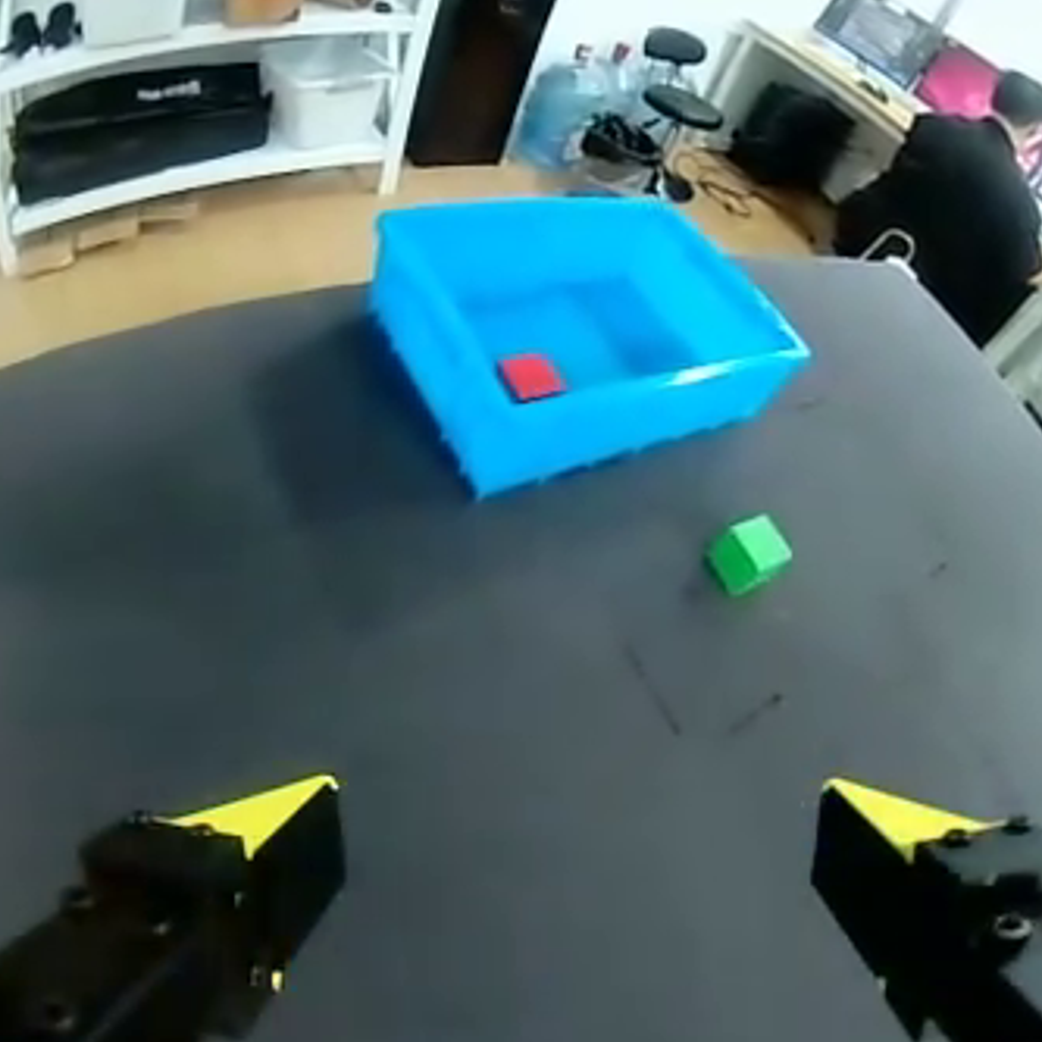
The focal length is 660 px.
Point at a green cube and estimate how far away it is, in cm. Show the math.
Location: (746, 549)
Edge pixels: (714, 572), (784, 537)
Size in the image = √((784 - 714)² + (572 - 537)²) = 78 px
True size ≈ 4.3 cm
Depth = focal length × true size / size in the image = 660 × 4.3 / 78 = 36.4 cm
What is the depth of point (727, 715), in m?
0.32
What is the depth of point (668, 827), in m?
0.28
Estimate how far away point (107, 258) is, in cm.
120.8
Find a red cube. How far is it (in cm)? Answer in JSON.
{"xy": [533, 377], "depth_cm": 34.6}
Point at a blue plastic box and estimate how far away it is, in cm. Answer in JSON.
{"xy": [599, 436], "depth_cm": 34.2}
